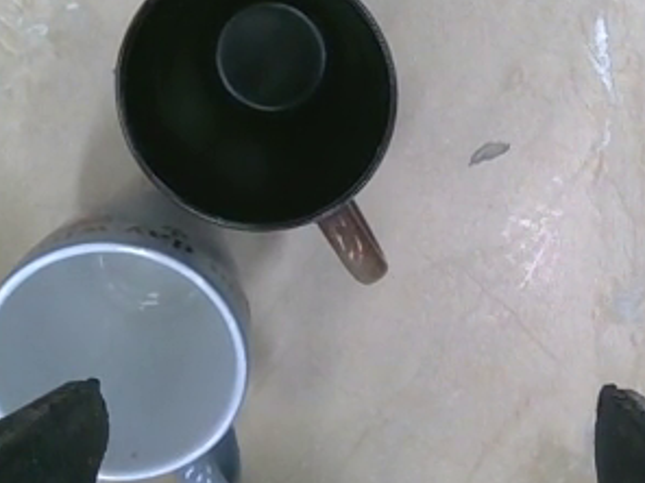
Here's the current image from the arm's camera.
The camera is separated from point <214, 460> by 28.1 cm.
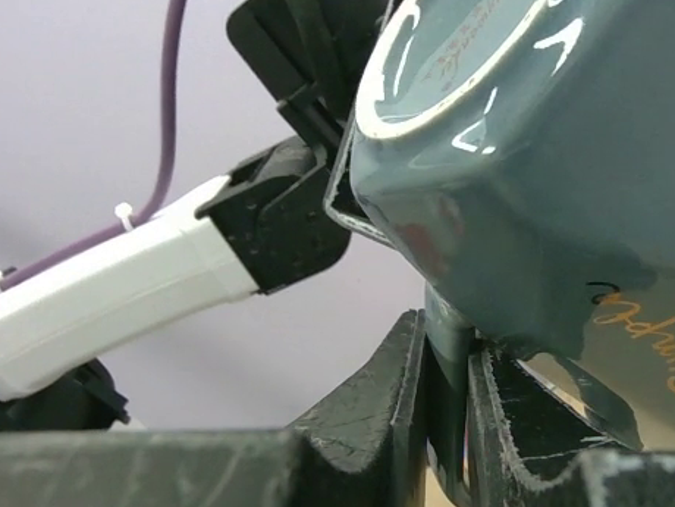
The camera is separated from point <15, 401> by 41.5 cm.
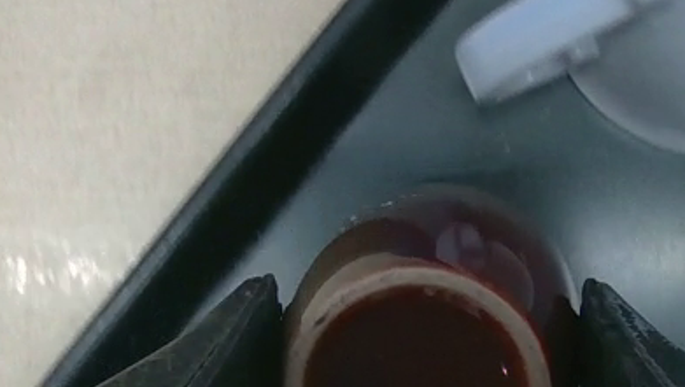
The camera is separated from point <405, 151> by 20.0 cm.
